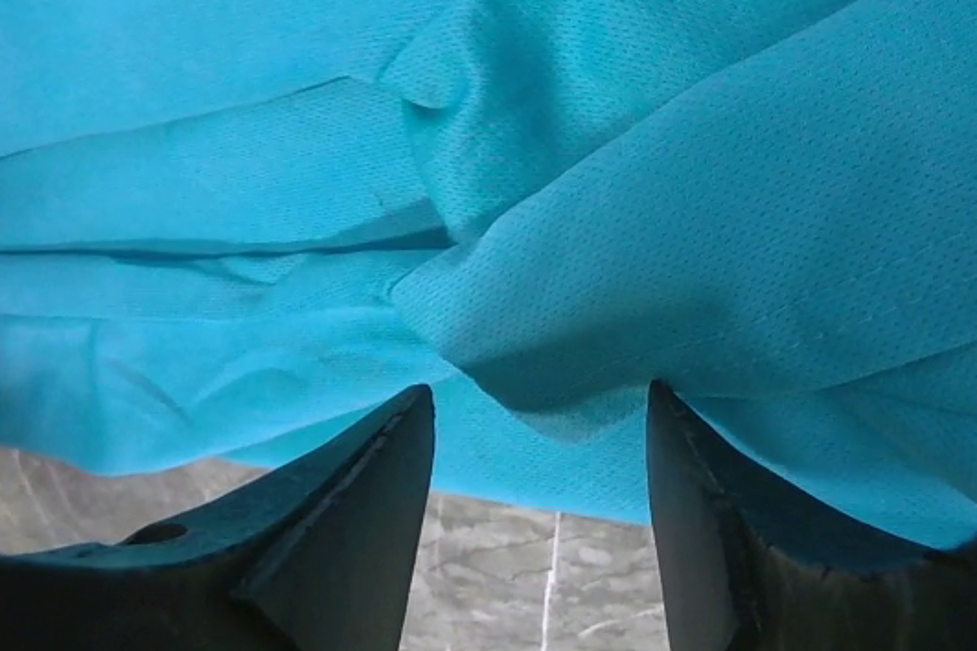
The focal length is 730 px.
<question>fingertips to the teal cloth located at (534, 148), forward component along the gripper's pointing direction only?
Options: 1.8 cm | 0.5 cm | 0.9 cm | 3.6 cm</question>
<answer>3.6 cm</answer>
